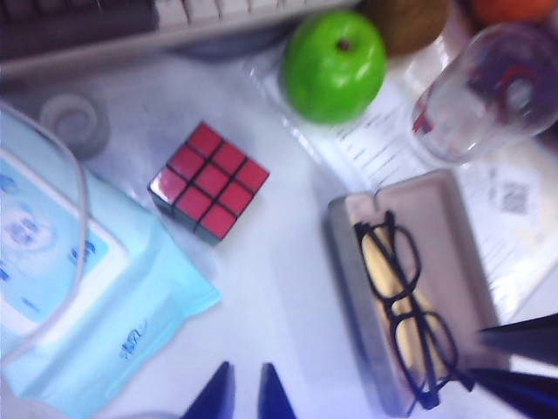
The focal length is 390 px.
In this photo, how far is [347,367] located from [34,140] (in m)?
0.277

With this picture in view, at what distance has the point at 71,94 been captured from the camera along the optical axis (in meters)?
0.299

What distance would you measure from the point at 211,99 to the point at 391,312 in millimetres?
223

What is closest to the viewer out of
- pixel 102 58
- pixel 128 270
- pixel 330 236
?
pixel 128 270

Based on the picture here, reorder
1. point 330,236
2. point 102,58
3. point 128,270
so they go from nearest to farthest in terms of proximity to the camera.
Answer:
1. point 128,270
2. point 102,58
3. point 330,236

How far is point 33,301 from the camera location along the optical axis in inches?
9.35

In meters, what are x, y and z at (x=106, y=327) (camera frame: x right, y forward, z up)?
(-0.110, 0.245, -0.072)

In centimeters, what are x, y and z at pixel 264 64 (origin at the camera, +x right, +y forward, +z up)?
(-1.9, 33.9, 12.5)

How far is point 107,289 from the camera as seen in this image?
250 millimetres

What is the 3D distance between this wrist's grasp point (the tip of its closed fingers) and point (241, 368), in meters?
0.221

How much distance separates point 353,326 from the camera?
32.5 cm

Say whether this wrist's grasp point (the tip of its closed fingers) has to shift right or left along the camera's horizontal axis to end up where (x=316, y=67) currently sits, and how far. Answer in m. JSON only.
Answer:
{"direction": "right", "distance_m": 0.030}

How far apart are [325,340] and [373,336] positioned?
0.041m

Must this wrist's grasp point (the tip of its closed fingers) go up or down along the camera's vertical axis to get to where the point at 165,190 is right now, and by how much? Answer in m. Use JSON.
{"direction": "up", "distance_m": 0.050}

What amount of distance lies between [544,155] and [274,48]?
0.277m

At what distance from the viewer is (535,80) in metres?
0.296

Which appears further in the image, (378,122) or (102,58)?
(378,122)

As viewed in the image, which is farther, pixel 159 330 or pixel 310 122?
pixel 310 122

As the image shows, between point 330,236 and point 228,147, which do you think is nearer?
point 228,147

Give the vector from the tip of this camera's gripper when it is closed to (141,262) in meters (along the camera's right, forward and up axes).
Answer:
(-0.085, 0.163, 0.004)

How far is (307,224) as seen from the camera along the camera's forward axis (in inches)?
12.91

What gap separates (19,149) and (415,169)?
299 mm

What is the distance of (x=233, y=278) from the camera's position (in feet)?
1.007

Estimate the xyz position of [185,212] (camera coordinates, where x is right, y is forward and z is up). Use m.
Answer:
(-0.064, 0.252, -0.001)

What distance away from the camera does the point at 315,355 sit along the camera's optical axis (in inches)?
12.35

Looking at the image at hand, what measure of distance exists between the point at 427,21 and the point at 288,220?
7.61 inches

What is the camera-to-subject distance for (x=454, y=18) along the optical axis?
38.6 centimetres
